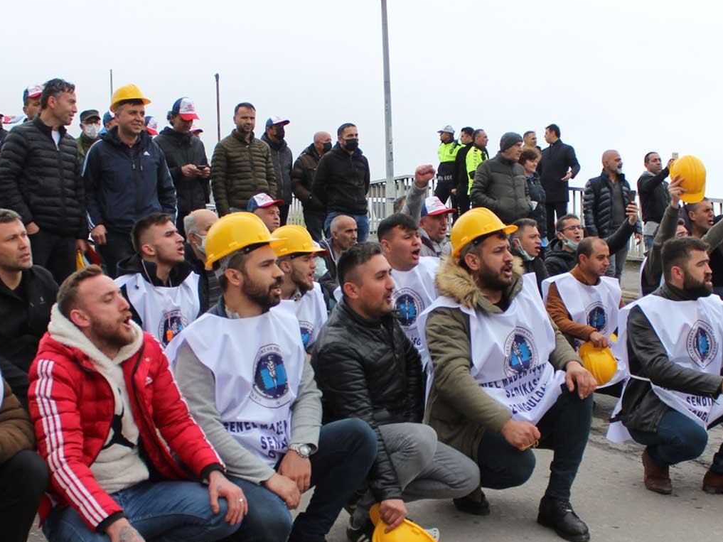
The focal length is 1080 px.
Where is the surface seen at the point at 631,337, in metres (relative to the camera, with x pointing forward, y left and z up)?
(6.01, -1.51, -0.37)

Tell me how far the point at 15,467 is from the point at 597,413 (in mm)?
5395

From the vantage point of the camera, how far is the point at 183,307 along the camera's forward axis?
687cm

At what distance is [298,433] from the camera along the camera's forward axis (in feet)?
14.8

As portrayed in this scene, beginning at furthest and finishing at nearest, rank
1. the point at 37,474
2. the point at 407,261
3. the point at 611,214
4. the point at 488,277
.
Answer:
the point at 611,214 > the point at 407,261 > the point at 488,277 > the point at 37,474

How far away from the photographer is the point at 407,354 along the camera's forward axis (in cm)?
515

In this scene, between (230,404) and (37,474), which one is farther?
(230,404)

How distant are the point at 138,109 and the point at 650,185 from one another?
24.9ft

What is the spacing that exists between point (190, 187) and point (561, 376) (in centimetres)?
684

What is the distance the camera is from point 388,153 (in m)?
20.5

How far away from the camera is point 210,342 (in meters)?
4.56

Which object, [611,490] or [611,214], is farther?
[611,214]

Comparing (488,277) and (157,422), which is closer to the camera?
(157,422)

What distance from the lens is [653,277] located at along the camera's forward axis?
8505 millimetres

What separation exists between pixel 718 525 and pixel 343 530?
1.90 metres

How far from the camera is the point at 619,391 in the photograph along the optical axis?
7.78 metres

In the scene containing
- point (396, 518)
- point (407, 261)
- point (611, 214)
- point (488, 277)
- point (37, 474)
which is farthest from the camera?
point (611, 214)

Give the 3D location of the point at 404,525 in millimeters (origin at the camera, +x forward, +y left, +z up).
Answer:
(4492, -179, -1069)

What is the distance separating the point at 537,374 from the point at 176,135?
21.9 feet

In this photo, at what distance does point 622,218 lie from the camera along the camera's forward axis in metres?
13.6

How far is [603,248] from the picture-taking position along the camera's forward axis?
750cm

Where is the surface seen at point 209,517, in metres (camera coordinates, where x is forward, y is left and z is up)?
(4.02, 0.57, -0.92)

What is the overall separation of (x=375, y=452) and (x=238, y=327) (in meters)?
0.79
